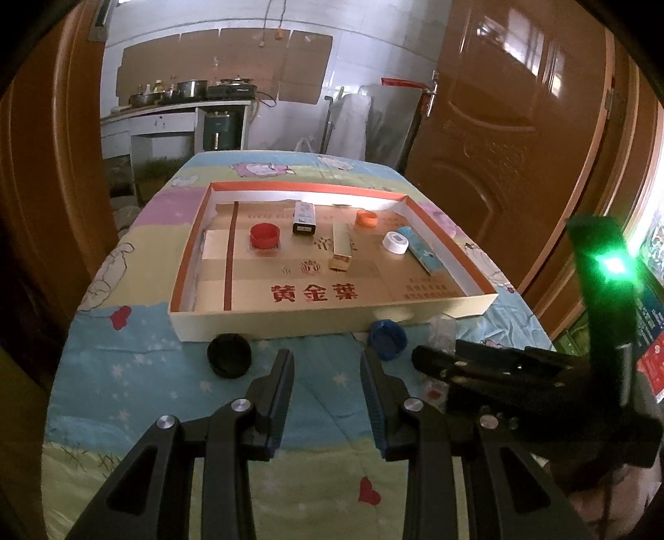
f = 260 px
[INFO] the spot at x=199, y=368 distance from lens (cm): 15.0
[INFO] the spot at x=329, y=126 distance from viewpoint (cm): 175.4
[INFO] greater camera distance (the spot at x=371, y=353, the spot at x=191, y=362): spot at x=191, y=362
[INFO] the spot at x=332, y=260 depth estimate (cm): 24.0
